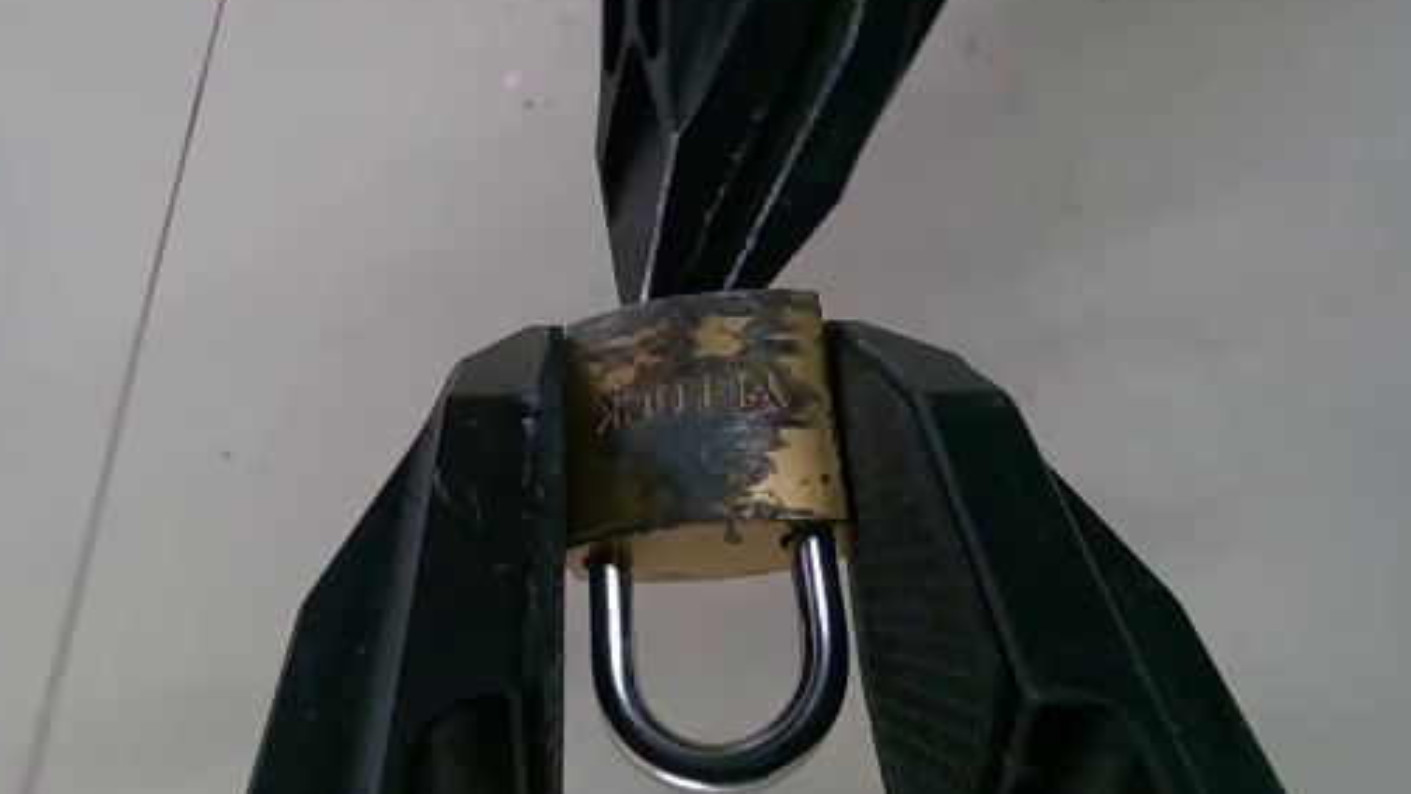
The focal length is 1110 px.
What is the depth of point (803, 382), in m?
0.090
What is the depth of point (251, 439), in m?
0.243
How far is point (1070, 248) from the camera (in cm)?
20.4
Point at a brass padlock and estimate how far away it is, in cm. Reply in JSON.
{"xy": [705, 447], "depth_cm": 8.7}
